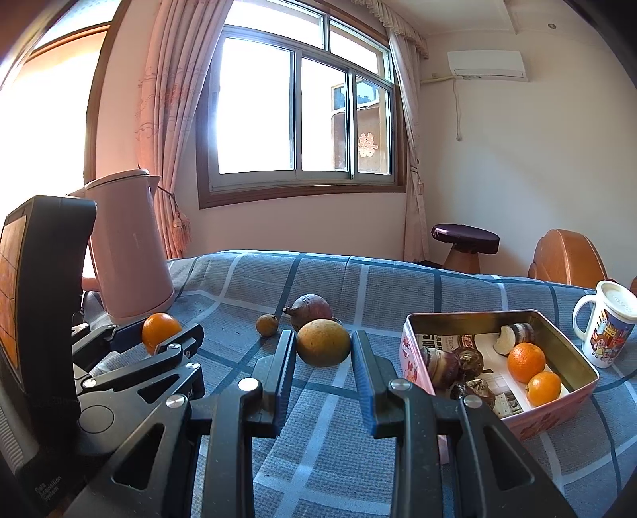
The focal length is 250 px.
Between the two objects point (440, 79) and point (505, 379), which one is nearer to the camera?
point (505, 379)

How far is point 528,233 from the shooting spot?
1631 millimetres

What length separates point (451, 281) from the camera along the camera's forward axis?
30.5 cm

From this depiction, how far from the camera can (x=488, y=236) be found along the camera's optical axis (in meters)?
1.590

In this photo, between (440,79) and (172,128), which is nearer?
(172,128)

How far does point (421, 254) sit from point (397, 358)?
2.289m

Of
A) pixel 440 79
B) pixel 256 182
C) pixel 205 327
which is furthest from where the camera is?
pixel 440 79

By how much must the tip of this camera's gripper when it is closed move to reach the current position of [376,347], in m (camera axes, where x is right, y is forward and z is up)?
(0.062, 0.137, -0.047)

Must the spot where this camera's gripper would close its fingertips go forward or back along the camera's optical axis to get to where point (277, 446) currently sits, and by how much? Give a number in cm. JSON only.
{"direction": "forward", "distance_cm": 2.1}

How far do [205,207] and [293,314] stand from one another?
38.17 inches

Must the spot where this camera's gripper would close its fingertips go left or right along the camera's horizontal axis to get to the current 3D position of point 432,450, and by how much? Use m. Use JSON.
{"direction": "right", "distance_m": 0.028}

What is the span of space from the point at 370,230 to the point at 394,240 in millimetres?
410

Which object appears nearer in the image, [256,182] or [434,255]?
[256,182]

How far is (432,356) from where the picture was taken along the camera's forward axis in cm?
19.3

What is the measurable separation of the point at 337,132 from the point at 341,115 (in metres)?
0.160

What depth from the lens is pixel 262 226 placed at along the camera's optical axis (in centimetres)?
127.0

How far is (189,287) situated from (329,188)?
4.247 feet

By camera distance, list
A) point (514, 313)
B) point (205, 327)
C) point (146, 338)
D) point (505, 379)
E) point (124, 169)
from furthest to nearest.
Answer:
point (124, 169) → point (205, 327) → point (514, 313) → point (505, 379) → point (146, 338)

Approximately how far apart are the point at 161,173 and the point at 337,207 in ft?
3.729

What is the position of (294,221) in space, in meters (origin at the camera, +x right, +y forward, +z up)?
(-0.158, 1.402, 0.310)

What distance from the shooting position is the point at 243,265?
38.2 cm

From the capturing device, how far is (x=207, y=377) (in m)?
0.216

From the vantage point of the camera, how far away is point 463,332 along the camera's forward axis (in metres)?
0.252

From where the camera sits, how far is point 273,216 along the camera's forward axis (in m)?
1.298

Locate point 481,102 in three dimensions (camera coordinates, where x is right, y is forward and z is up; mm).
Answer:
(1535, 1522, 1647)

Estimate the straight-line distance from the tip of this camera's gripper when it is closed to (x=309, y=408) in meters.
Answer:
0.099

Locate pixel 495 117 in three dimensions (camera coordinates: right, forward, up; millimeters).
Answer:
(1630, 1490, 1470)
